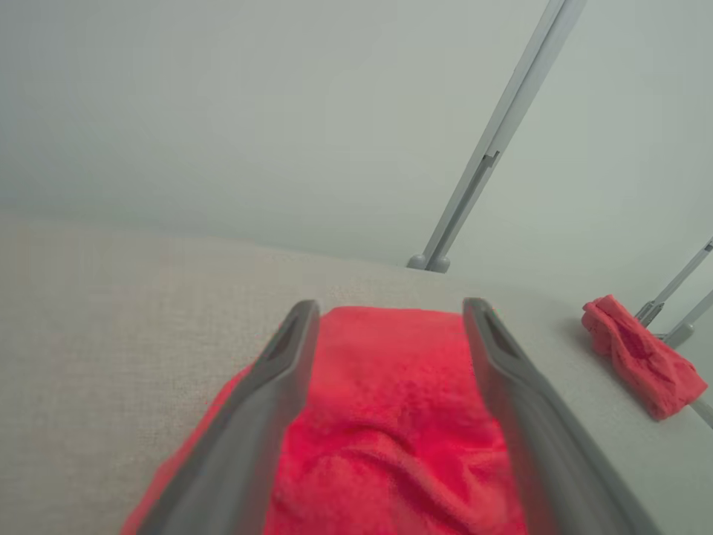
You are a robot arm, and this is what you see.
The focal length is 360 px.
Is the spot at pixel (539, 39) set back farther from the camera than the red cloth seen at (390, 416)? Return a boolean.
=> True
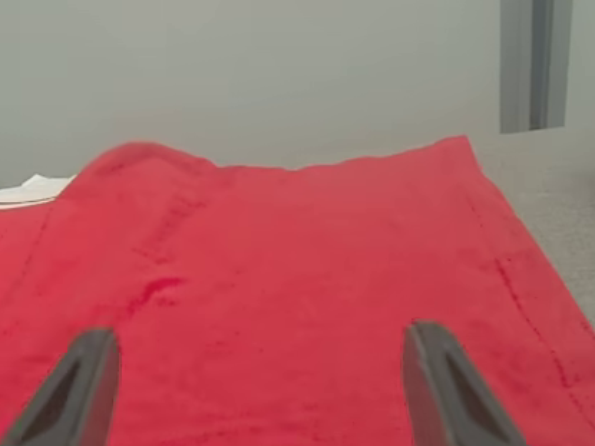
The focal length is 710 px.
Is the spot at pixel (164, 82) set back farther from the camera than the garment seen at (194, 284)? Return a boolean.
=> True
